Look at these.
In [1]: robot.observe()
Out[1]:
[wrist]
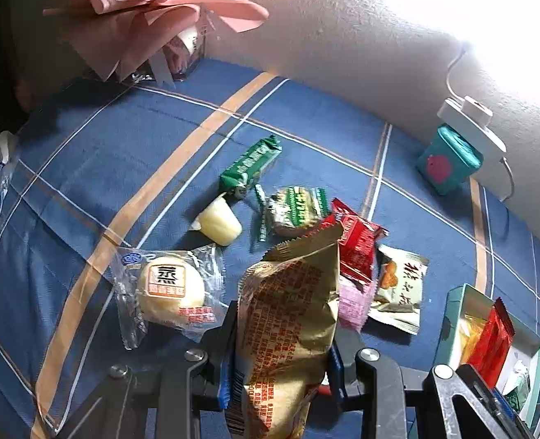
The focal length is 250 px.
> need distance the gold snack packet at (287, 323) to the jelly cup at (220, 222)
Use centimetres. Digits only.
15.3
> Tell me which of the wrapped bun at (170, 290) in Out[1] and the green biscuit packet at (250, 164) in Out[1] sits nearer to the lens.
wrapped bun
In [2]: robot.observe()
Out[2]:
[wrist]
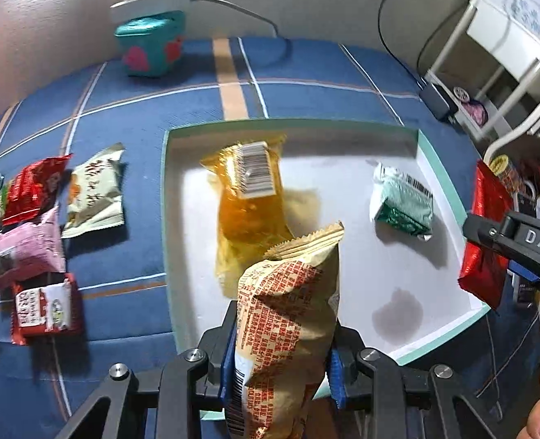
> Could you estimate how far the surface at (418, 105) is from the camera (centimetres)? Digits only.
35.2
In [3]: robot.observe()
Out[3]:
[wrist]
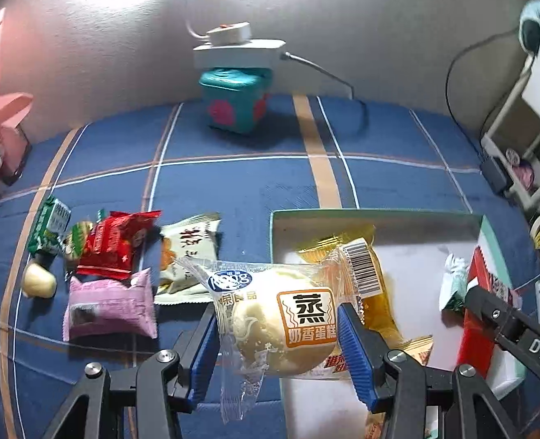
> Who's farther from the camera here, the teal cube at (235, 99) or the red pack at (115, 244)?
teal cube
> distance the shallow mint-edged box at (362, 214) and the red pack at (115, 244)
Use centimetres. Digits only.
23.7
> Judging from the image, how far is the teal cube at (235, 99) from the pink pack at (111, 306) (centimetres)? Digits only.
26.6
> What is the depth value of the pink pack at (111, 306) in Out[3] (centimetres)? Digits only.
17.5
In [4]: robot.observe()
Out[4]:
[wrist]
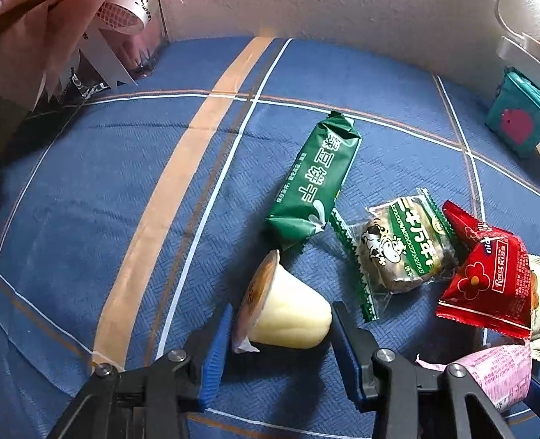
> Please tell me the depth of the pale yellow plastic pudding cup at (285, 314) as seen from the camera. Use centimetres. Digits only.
9.3
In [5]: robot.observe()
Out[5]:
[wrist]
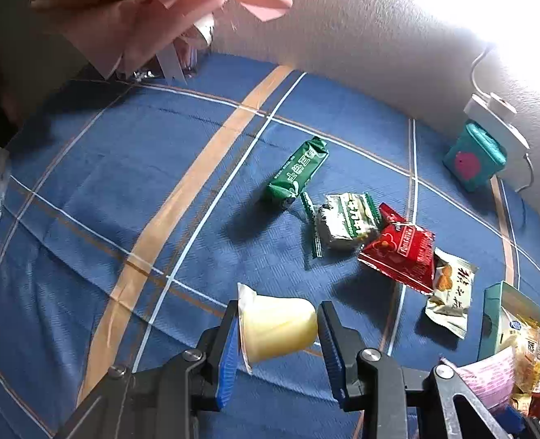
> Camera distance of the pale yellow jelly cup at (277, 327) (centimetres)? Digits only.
10.3
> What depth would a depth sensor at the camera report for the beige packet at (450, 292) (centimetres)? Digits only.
20.0
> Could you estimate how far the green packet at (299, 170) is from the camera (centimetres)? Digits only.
21.2
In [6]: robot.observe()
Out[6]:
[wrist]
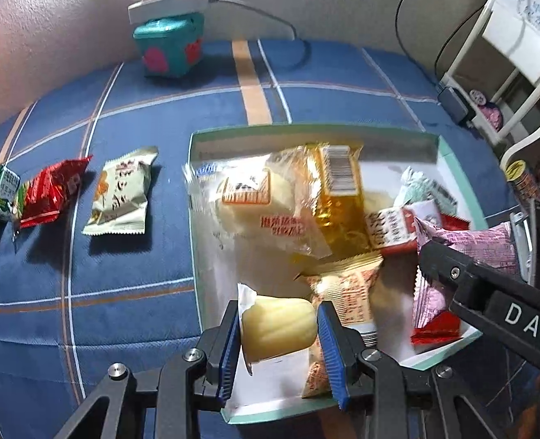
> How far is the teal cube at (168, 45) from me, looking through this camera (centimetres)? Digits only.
24.5
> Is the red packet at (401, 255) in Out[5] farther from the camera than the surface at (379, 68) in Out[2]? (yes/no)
no
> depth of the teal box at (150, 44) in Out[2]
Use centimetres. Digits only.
23.6
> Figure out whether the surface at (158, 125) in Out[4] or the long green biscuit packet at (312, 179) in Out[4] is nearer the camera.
long green biscuit packet at (312, 179) in Out[4]
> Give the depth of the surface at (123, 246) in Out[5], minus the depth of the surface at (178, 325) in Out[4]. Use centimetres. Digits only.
7.8
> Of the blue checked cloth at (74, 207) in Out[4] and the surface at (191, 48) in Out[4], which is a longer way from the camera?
surface at (191, 48) in Out[4]
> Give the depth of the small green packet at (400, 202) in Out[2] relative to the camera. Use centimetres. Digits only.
20.6
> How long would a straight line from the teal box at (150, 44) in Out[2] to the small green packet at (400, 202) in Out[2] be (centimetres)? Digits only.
34.2
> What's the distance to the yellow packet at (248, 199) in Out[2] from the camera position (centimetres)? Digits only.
16.6
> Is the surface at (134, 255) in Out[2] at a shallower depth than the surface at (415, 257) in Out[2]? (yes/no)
yes
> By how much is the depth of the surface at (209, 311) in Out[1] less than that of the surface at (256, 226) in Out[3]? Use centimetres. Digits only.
8.3
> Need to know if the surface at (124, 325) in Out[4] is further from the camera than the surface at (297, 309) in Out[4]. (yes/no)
yes
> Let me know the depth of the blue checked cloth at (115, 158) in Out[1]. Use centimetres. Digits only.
27.4
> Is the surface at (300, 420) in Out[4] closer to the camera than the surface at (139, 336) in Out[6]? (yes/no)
yes
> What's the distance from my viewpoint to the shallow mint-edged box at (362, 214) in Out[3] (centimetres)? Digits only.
24.3
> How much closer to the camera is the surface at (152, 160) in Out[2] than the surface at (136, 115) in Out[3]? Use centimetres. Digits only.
14.8
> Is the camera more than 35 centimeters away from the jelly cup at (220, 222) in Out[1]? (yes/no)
no
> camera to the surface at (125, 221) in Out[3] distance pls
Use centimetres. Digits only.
21.2
